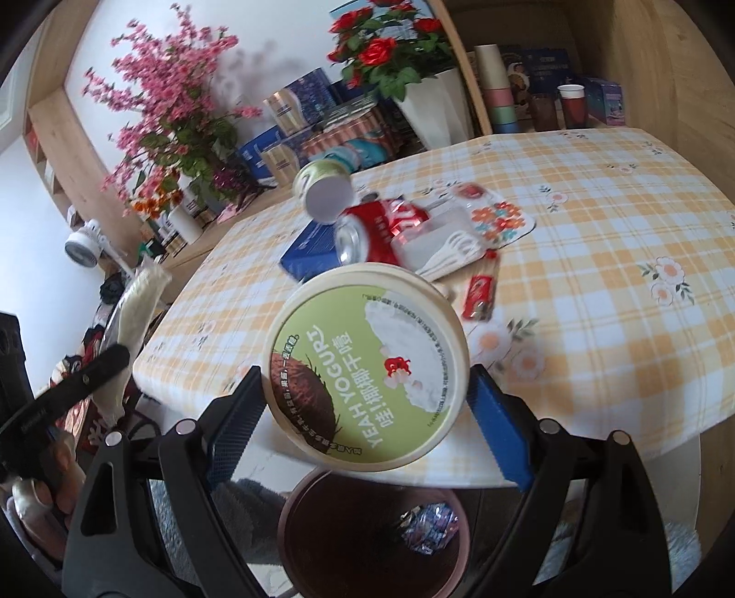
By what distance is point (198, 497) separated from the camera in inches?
1.72

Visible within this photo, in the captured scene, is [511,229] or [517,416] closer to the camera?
[517,416]

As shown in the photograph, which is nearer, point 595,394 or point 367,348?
point 367,348

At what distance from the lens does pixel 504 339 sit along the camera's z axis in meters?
0.207

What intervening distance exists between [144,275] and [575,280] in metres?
0.345

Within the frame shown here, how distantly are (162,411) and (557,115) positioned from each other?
199.6 centimetres

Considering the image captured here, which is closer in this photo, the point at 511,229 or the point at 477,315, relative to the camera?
the point at 477,315

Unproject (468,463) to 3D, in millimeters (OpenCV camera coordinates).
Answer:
(69, 117, 162)

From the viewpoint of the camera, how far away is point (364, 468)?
99 mm

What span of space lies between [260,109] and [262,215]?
42.0cm

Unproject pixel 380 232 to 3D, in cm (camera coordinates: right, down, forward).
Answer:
(1.1, -6.0, 26.9)

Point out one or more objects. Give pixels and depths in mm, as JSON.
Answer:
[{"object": "round yogurt lid", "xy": [368, 364], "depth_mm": 99}]

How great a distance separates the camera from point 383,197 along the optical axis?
47.5 centimetres

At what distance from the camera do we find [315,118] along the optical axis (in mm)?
743

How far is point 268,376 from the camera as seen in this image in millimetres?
105

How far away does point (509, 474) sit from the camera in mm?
67

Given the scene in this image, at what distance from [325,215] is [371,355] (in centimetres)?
30.6

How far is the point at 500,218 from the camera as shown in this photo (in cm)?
30.1
